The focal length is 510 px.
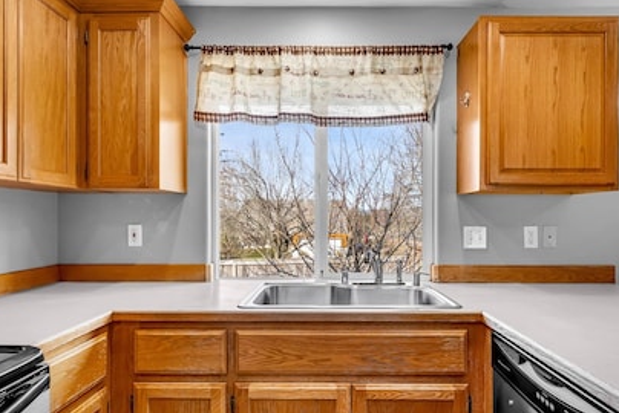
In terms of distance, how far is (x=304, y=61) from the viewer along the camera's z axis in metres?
2.47

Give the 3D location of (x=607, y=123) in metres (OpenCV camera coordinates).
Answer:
(1.23, -0.34, 2.06)

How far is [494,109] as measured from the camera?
2.09 m

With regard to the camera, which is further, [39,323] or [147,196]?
[147,196]

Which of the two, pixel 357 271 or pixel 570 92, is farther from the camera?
pixel 357 271

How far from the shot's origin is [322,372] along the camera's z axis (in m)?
1.73

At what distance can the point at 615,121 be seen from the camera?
2.05 meters

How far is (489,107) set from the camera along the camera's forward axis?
210 cm

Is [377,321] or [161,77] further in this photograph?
[161,77]

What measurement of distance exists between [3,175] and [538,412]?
69.3 inches

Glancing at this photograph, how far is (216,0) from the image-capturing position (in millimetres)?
2468

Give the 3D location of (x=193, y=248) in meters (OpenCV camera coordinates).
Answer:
(-0.57, 0.21, 2.51)

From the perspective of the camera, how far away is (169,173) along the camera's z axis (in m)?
2.28

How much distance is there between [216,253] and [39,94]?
1.07m

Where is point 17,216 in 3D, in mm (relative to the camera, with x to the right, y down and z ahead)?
(-1243, 46, 2198)

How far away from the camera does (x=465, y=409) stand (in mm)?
1700

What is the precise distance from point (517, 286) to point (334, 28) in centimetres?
151

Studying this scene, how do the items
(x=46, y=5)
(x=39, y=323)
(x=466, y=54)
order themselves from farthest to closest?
(x=466, y=54) → (x=46, y=5) → (x=39, y=323)

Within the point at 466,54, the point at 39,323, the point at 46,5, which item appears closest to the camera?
the point at 39,323

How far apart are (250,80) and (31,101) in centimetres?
97

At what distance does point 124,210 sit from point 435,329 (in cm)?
161

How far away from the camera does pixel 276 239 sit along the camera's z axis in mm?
2582

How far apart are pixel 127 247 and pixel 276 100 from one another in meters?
1.02
